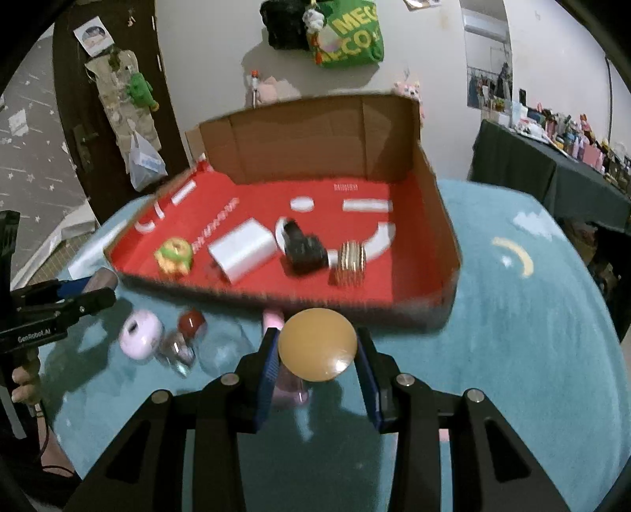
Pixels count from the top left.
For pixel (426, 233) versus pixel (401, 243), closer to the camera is pixel (426, 233).
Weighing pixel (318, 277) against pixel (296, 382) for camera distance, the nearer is pixel (296, 382).
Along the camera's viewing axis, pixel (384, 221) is 0.268 metres out.
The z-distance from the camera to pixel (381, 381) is 0.075 metres.
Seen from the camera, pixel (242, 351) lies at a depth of 0.174 metres.
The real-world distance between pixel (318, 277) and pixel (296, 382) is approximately 0.103 metres.
